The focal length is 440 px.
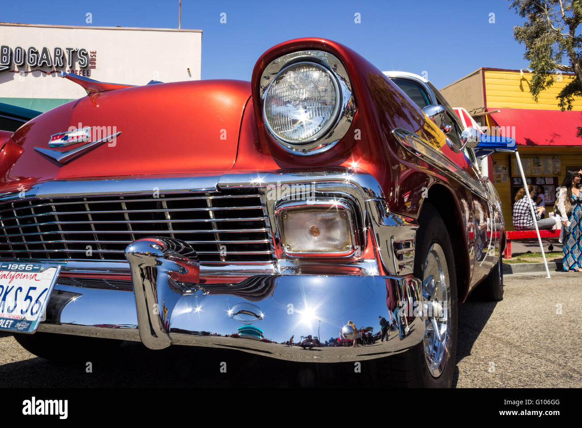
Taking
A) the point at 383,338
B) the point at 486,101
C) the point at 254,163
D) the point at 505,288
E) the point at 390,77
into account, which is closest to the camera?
the point at 383,338

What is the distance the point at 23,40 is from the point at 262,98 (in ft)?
42.0

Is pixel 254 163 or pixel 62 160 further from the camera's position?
pixel 62 160

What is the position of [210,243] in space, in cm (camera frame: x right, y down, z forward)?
(-25, 9, 139)

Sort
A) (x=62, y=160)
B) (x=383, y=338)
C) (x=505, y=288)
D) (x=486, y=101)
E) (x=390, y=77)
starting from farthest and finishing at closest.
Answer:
(x=486, y=101)
(x=505, y=288)
(x=390, y=77)
(x=62, y=160)
(x=383, y=338)

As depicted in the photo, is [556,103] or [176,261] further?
[556,103]

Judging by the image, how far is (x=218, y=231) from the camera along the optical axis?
137cm

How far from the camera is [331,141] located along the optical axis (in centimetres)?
129

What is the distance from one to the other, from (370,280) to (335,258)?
145 mm

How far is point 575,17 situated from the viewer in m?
9.02

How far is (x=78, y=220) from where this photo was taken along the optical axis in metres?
1.53

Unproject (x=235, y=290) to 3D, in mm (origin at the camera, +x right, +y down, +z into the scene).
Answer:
(-155, 215, 1227)

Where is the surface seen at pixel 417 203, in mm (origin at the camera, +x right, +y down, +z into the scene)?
(411, -34, 1426)

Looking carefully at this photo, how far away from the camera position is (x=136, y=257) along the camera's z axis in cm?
123

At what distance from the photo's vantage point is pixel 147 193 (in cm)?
140

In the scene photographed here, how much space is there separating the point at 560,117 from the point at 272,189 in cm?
1319

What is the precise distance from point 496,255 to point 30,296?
9.65 feet

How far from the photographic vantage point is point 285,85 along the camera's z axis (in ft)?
4.39

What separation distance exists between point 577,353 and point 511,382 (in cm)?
67

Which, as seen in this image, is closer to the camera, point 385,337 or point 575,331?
point 385,337

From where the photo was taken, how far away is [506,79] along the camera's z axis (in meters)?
11.9

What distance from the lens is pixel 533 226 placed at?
25.6 ft

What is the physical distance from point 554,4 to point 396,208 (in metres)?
11.1
